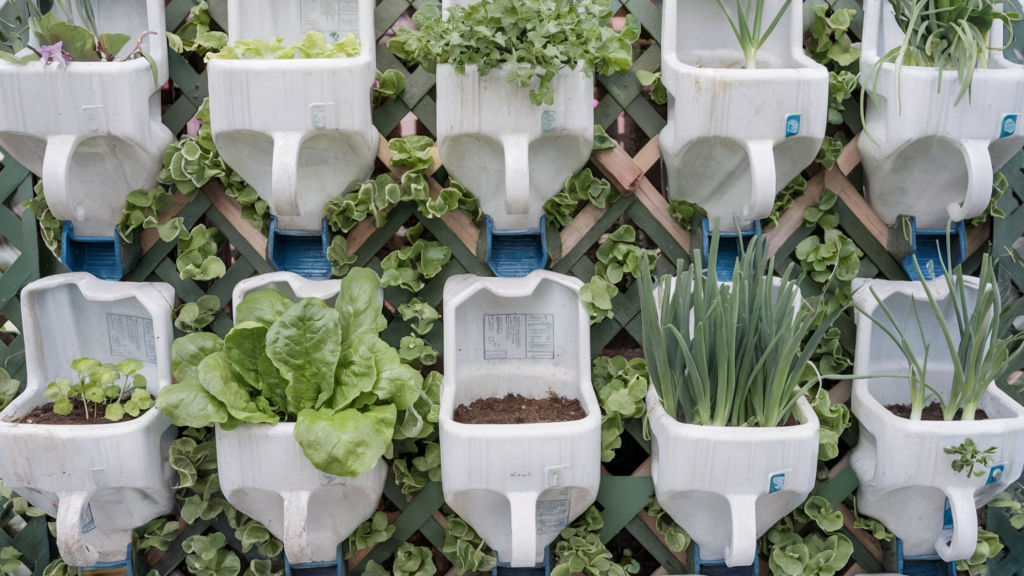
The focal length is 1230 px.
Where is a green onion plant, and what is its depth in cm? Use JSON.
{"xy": [729, 341], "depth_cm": 108.0}
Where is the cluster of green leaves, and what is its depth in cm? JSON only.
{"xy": [304, 375], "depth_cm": 108.3}
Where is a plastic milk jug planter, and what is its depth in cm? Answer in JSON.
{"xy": [517, 456], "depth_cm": 107.4}
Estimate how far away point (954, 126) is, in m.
1.104
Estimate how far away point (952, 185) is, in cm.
116.2
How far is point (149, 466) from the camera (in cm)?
112.4
